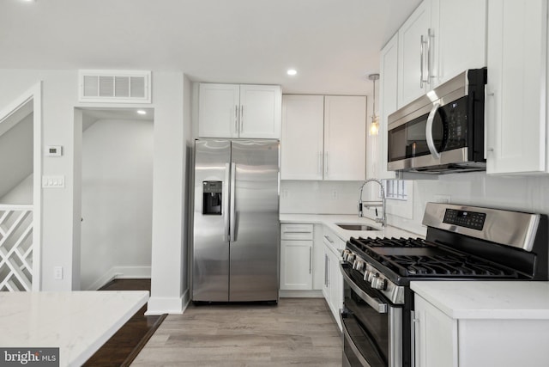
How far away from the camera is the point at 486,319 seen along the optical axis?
101 centimetres

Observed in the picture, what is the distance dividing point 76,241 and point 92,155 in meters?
1.54

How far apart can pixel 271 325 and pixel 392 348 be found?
1.86 m

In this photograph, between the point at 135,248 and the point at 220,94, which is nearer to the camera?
the point at 220,94

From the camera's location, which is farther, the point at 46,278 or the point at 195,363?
the point at 46,278

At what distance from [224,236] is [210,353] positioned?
1.16 m

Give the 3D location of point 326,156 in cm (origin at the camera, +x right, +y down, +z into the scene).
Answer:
(65, -33, 392)

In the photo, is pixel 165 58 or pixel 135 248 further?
pixel 135 248

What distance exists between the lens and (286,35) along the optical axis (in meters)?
2.43

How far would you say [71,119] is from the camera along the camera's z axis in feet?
10.6

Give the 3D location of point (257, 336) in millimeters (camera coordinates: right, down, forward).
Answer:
(-145, 1328, 2727)

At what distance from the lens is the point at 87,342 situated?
2.67 ft

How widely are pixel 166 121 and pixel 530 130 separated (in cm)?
301

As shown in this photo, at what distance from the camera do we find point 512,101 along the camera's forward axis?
1153 millimetres

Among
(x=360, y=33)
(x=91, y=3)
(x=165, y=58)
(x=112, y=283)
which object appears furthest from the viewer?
(x=112, y=283)

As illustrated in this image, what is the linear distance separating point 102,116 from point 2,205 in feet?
5.10

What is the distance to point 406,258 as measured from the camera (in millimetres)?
1585

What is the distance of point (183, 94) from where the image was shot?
3270 millimetres

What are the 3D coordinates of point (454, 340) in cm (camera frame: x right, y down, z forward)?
(58, 51, 102)

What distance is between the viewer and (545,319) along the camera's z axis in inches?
39.7

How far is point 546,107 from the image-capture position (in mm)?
1033

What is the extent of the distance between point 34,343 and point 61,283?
9.62ft

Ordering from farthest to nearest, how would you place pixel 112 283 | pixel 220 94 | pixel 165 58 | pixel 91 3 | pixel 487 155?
1. pixel 112 283
2. pixel 220 94
3. pixel 165 58
4. pixel 91 3
5. pixel 487 155
